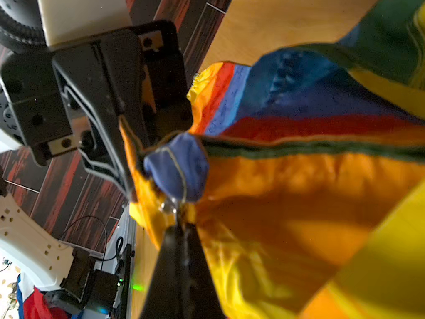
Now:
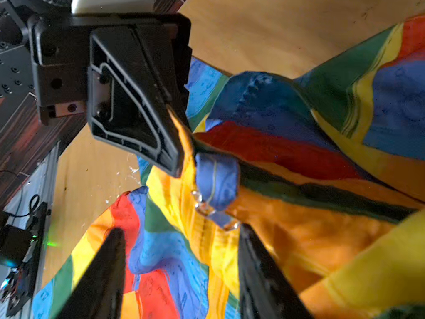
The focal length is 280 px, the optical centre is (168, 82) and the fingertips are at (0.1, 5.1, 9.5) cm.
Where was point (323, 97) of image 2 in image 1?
[381, 50]
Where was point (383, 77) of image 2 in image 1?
out of view
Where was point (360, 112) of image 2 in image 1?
out of view
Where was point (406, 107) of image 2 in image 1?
out of view
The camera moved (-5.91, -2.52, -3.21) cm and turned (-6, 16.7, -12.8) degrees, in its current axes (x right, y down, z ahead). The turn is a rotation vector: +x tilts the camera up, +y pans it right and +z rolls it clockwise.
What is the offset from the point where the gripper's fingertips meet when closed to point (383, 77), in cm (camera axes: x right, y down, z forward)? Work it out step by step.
In image 1: out of view, so can't triangulate
Depth ~ 22.8 cm
Right of the camera = (x - centre x) * depth / focal length = (383 - 168) * 22.8 / 280 = 17.5 cm
Down from the camera = (y - centre y) * depth / focal length = (77 - 82) * 22.8 / 280 = -0.4 cm
Offset = (right, down, depth) - fingertips = (17.5, -0.4, 22.8) - (0.1, 5.1, 9.5) = (17.4, -5.5, 13.3) cm
Would the fingertips close on that exact spot? no
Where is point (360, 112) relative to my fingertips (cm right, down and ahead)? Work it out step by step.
In image 1: out of view, so can't triangulate
Depth ~ 23.4 cm
Right of the camera = (x - centre x) * depth / focal length = (360 - 168) * 23.4 / 280 = 16.0 cm
Down from the camera = (y - centre y) * depth / focal length = (112 - 82) * 23.4 / 280 = 2.5 cm
Offset = (right, down, depth) - fingertips = (16.0, 2.5, 23.4) - (0.1, 5.1, 9.5) = (15.9, -2.6, 13.9) cm
Would the fingertips close on that exact spot? no
